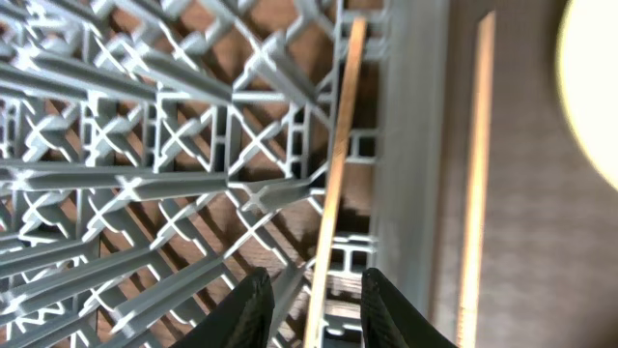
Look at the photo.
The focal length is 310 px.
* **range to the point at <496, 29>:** 17.9 cm.
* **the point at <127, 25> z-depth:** 21.6 cm.
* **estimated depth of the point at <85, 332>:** 21.7 cm.
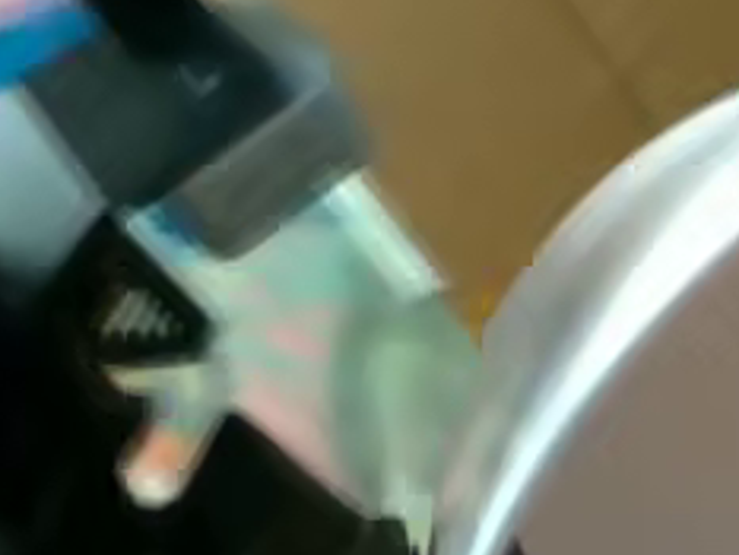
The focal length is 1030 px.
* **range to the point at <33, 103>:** 20.6 cm.
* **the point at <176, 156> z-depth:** 18.9 cm.
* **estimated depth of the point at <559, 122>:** 70.4 cm.
